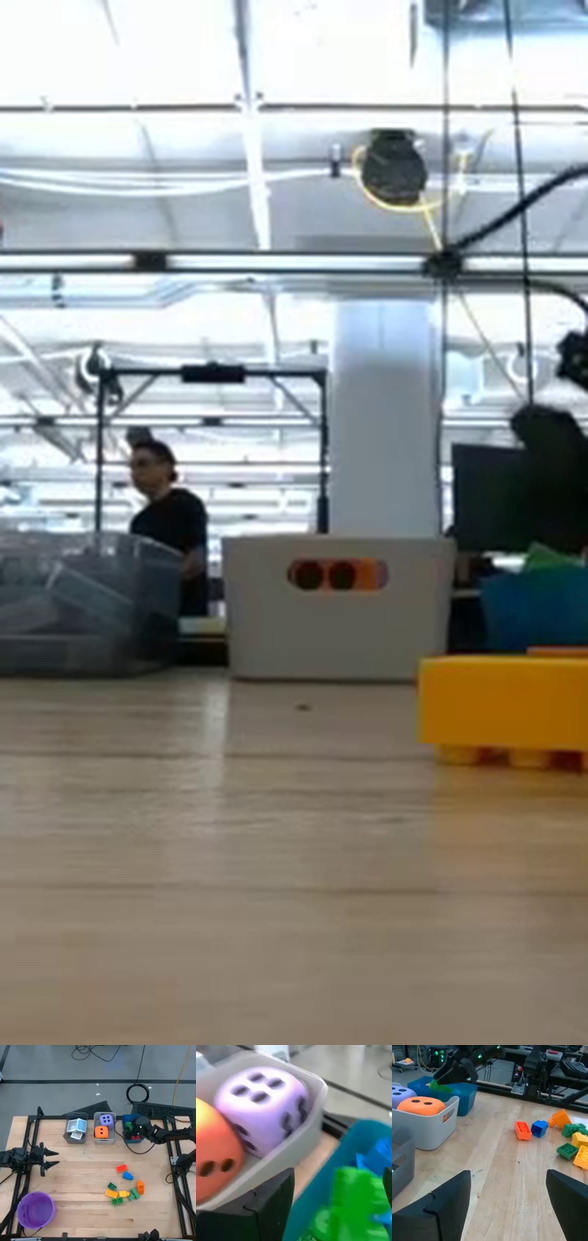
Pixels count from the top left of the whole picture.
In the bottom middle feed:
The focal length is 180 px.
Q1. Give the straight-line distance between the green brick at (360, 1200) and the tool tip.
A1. 3.7 centimeters.

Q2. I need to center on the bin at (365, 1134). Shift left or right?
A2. Right.

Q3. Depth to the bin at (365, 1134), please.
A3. 18.1 centimeters.

